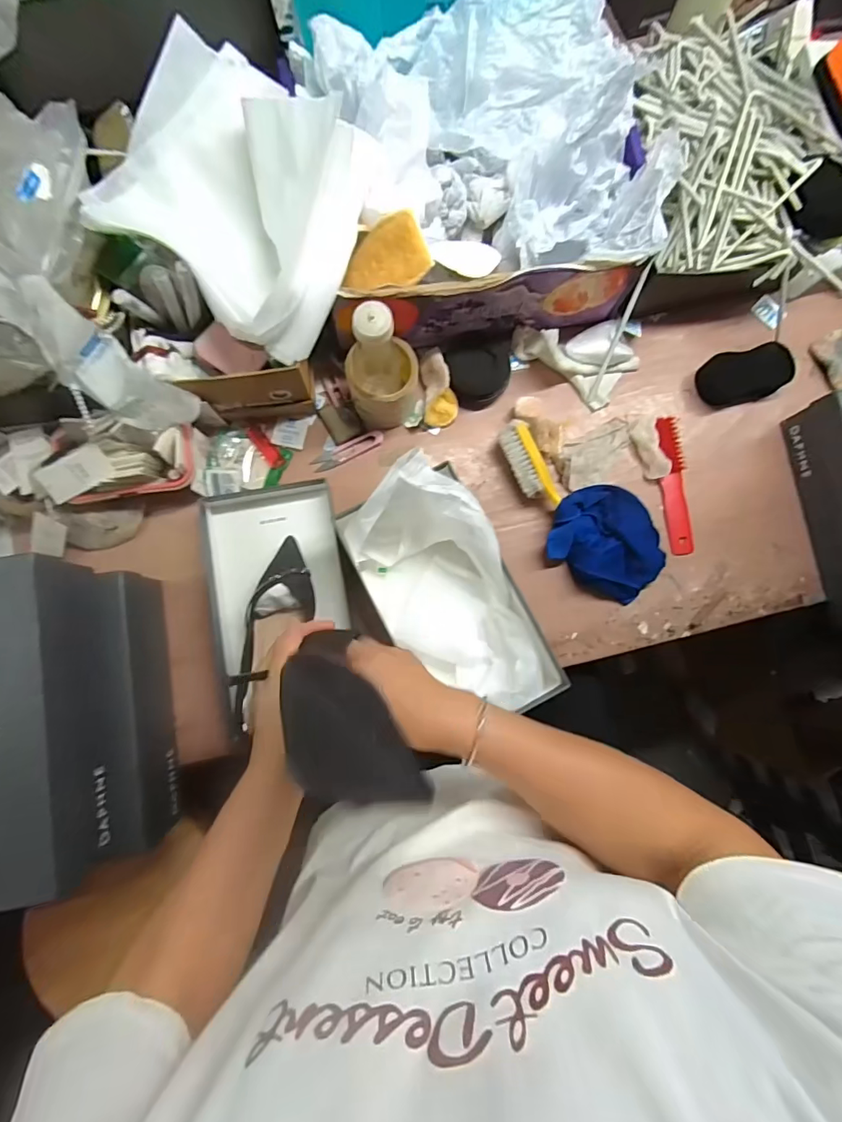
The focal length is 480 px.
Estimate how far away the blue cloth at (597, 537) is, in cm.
62.5
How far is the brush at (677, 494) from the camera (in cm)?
64.8
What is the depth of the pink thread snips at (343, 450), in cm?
64.9
